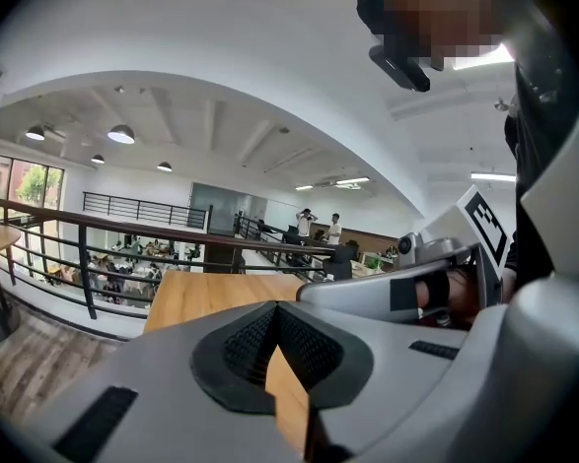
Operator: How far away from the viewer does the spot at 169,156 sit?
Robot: 446 cm
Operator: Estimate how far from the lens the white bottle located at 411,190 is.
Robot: no white bottle in this image
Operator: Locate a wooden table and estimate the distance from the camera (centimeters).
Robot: 202,297, 64 cm
